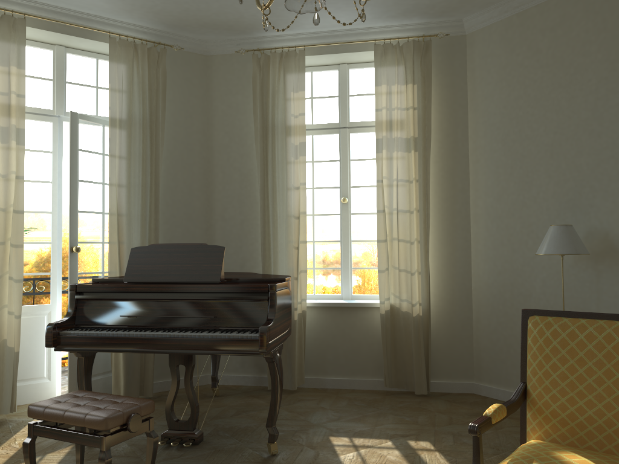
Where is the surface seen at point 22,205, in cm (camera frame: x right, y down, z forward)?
(-243, -23, 454)

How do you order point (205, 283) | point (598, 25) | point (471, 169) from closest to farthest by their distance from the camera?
point (205, 283), point (598, 25), point (471, 169)

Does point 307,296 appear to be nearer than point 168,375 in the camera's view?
No

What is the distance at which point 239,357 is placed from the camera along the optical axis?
219 inches

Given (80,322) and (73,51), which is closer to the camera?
(80,322)

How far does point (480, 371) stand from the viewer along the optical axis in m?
5.08

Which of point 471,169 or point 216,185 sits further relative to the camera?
point 216,185

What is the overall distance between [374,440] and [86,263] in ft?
10.1

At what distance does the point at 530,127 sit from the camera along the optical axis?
4688 mm

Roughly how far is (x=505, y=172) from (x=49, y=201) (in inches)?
168

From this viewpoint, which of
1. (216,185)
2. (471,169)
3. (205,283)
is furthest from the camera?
(216,185)

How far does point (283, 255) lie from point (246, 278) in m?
1.53

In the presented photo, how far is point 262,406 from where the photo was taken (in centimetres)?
477

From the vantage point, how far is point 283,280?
12.4 ft

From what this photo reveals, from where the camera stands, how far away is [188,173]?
18.3 ft

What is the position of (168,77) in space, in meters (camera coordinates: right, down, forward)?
(-1.45, -1.58, 5.50)

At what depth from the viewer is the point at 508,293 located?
4845mm

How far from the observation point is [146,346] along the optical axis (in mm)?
3448

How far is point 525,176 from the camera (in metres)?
4.72

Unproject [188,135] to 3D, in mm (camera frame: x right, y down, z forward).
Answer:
(-1266, -1013, 5598)

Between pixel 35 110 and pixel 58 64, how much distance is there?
0.50m

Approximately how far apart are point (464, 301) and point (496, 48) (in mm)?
2403

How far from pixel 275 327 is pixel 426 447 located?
54.0 inches
